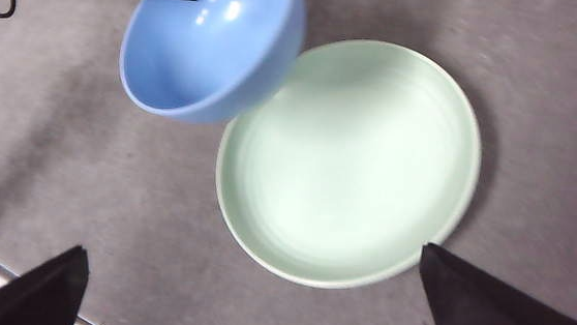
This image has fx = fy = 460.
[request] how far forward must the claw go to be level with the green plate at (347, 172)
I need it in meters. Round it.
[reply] 0.23
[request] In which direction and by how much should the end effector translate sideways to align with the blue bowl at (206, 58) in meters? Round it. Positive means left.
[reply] 0.04
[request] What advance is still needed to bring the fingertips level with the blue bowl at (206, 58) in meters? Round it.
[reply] 0.27
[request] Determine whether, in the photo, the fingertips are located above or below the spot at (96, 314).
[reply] above
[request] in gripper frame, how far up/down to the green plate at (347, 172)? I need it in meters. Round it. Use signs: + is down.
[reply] 0.08
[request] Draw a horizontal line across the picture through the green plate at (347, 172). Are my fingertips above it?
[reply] no
